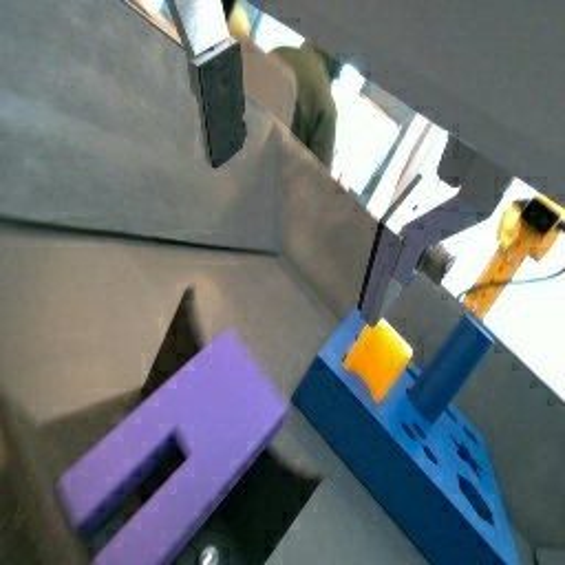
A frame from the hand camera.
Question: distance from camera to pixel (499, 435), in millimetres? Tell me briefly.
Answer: Its depth is about 505 millimeters.

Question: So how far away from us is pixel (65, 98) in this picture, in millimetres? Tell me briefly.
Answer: Approximately 320 millimeters.

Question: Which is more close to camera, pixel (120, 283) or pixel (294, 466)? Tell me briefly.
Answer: That's pixel (294, 466).

